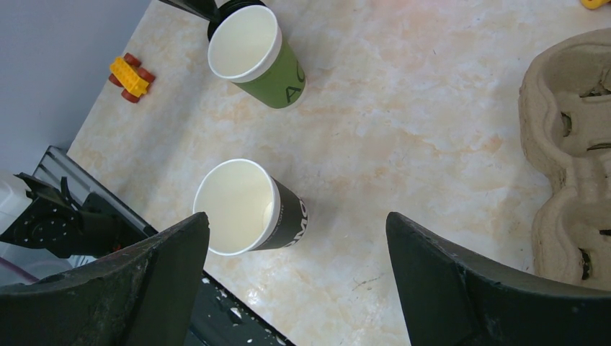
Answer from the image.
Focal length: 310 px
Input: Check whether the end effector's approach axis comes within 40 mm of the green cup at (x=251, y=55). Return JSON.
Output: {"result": false}
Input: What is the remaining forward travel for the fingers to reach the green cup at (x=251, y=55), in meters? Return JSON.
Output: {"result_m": 0.259}
